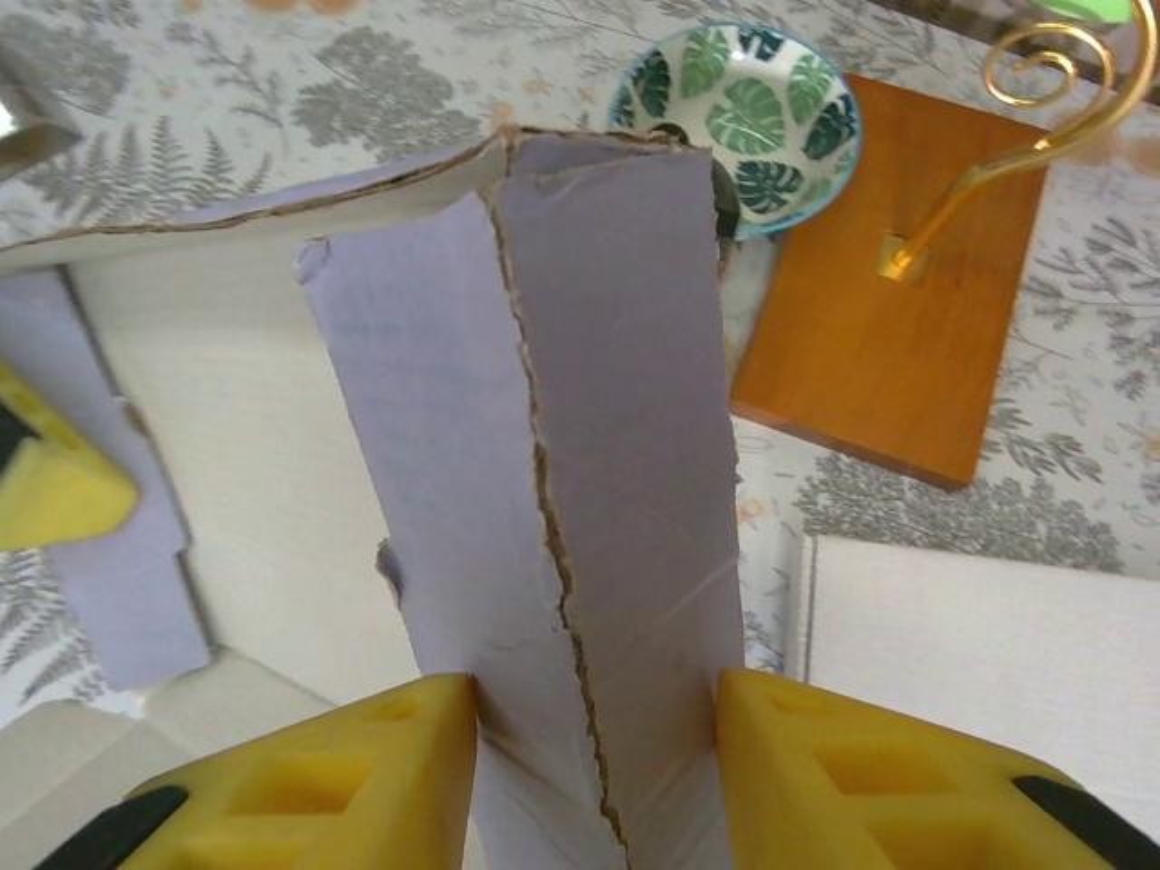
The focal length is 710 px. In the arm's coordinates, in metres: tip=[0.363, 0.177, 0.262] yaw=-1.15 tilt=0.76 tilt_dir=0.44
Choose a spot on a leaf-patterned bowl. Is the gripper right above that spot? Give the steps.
Leaf-patterned bowl: at (751, 95)
Spot straight below the gripper: (594, 704)
Offset right in the picture ≈ 0.089 m
Offset up in the picture ≈ 0.300 m
Picture right, in the arm's axes = (cos(yaw), sin(yaw)) = (cos(-1.15), sin(-1.15)) = (0.408, -0.913)
Picture up, in the arm's axes = (-sin(yaw), cos(yaw)) = (0.913, 0.408)
Move = offset right * picture right + offset up * picture up = 0.089 * (0.408, -0.913) + 0.300 * (0.913, 0.408) = (0.310, 0.041) m
Goal = tip + move = (0.363, 0.177) + (0.310, 0.041) = (0.673, 0.218) m
Distance to move = sqrt(0.310^2 + 0.041^2) = 0.313 m
Lined up (within 0.02 m)? 0.313 >= 0.02, so no
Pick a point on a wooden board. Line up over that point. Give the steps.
Wooden board: at (872, 367)
Spot straight below the gripper: (594, 704)
Offset right in the picture ≈ 0.138 m
Offset up in the picture ≈ 0.144 m
Picture right, in the arm's axes = (cos(yaw), sin(yaw)) = (cos(-1.15), sin(-1.15)) = (0.408, -0.913)
Picture up, in the arm's axes = (-sin(yaw), cos(yaw)) = (0.913, 0.408)
Move = offset right * picture right + offset up * picture up = 0.138 * (0.408, -0.913) + 0.144 * (0.913, 0.408) = (0.188, -0.067) m
Goal = tip + move = (0.363, 0.177) + (0.188, -0.067) = (0.551, 0.110) m
Distance to move = sqrt(0.188^2 + (-0.067)^2) = 0.200 m
Lined up before the move (within 0.02 m)? 0.200 >= 0.02, so no
